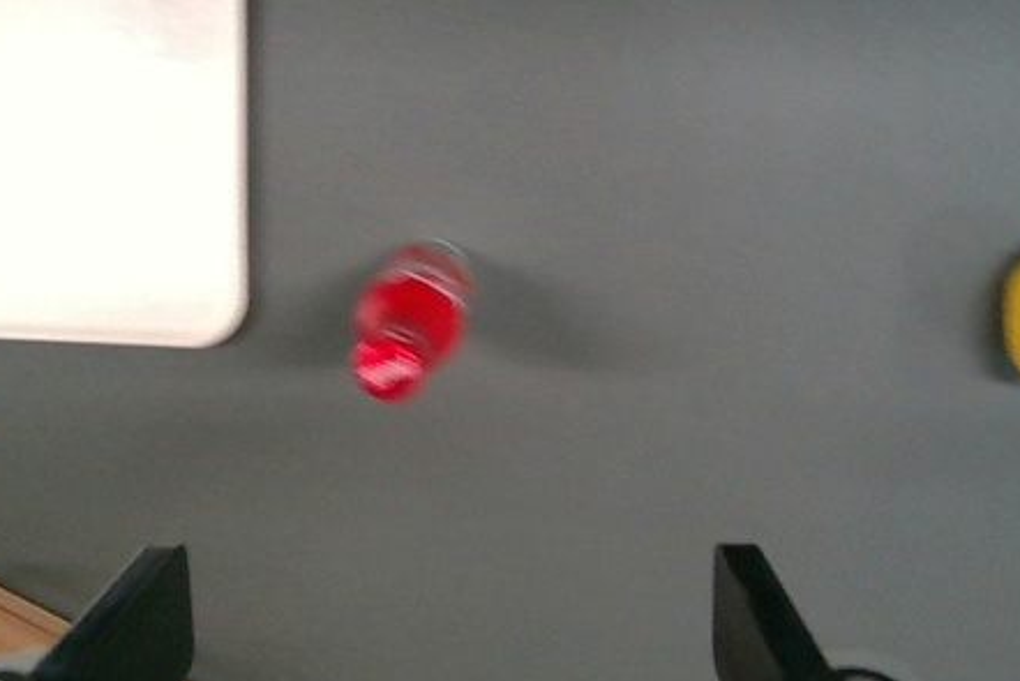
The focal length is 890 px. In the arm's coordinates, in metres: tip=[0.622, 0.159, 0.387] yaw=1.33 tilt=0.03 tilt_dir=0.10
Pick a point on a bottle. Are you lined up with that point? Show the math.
Bottle: pixel (411, 303)
Where the gripper would land: (477, 240)
Error right in the image ~ -0.029 m
Error up in the image ~ -0.011 m
Image right, in the arm's axes = (cos(yaw), sin(yaw)) = (cos(1.33), sin(1.33)) = (0.238, 0.971)
Image up, in the arm's axes = (-sin(yaw), cos(yaw)) = (-0.971, 0.238)
Move = error right * image right + error up * image up = -0.029 * (0.238, 0.971) + (-0.011) * (-0.971, 0.238) = (0.004, -0.031) m
Goal = tip + move = (0.622, 0.159) + (0.004, -0.031) = (0.626, 0.128) m
Length of the move = sqrt(0.004**2 + (-0.031)**2) = 0.031 m
Lined up (within 0.02 m)? 0.031 >= 0.02, so no
